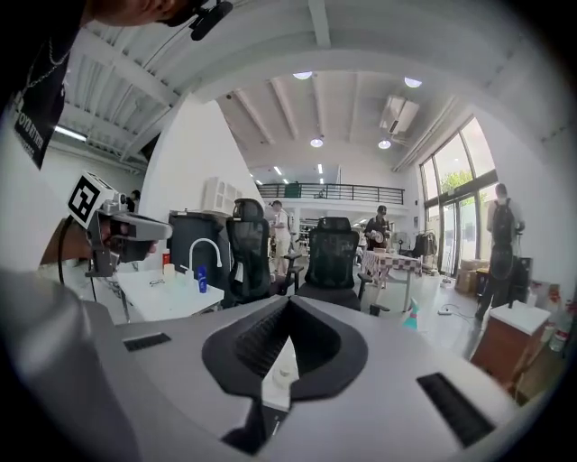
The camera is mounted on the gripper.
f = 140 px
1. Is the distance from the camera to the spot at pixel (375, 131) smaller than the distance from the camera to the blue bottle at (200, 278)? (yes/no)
No
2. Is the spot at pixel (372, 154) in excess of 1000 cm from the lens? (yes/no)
No
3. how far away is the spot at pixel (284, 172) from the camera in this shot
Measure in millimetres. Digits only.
7239
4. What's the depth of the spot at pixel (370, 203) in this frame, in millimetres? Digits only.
5645
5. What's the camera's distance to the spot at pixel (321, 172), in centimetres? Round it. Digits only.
695
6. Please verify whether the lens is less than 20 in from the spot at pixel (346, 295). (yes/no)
No
